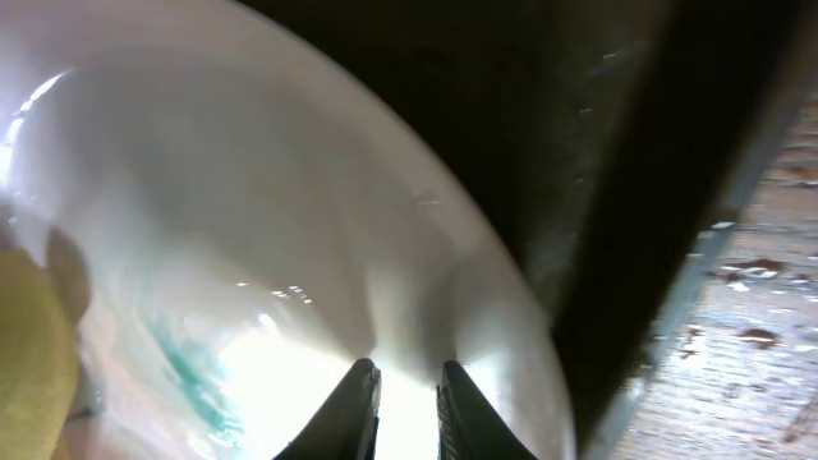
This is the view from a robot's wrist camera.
### What left-right and up-down translation of the end effector aligns it with the plate @ (256, 192), leaving depth alone?
1. left: 36 mm / down: 37 mm 2. right: 36 mm / down: 37 mm 3. left: 36 mm / up: 37 mm 4. right: 36 mm / up: 37 mm
3

### How far must you still advance to be level with the plate @ (256, 192)?
1. 23 mm 2. 12 mm
1

